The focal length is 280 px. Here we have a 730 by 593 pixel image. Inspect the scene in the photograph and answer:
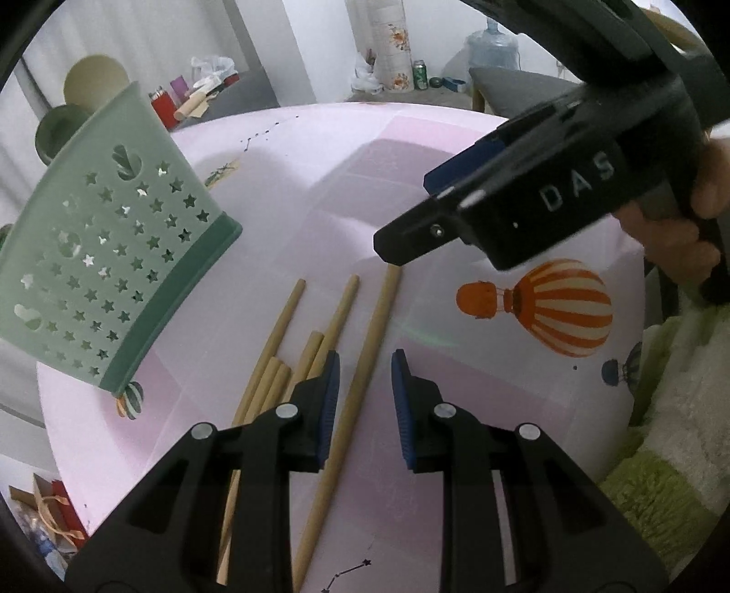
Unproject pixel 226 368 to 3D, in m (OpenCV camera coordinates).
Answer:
(-0.085, 0.048, 0.150)

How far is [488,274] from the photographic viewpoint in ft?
0.47

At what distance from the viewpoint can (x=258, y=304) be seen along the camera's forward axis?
167 mm

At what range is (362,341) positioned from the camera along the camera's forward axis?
0.14 m

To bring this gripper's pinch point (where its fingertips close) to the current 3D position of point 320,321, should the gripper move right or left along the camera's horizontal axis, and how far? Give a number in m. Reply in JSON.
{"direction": "left", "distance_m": 0.025}

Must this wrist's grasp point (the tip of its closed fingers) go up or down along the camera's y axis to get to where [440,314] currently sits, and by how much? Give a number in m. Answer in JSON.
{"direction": "up", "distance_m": 0.022}

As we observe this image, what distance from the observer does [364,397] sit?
12.8 centimetres

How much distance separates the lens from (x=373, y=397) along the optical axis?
0.418ft

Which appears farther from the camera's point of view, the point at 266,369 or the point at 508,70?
the point at 508,70

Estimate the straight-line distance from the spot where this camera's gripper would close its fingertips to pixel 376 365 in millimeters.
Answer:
7

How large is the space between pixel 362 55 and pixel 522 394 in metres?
1.85

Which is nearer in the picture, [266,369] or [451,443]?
[451,443]

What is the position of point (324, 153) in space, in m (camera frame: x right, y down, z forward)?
(-0.039, -0.126, 0.238)

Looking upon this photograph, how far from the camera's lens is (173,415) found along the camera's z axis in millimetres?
140

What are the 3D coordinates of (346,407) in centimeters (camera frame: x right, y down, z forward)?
(-0.9, 5.7, 12.6)

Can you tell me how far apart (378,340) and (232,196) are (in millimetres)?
217

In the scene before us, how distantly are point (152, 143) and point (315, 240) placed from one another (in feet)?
0.41

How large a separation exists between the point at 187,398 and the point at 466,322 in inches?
6.88

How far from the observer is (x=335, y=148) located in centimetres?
23.9

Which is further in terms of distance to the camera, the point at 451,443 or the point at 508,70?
the point at 508,70

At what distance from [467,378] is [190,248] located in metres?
0.19

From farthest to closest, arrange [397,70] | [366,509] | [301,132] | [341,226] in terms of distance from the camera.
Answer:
[397,70] > [301,132] > [341,226] > [366,509]

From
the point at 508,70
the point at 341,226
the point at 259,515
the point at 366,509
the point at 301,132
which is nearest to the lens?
the point at 259,515

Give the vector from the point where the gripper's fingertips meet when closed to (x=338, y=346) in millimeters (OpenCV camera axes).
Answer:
(-14, -5, 14)

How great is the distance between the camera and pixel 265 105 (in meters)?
1.07

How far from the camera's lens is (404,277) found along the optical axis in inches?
6.09

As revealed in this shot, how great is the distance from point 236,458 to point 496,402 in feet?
0.35
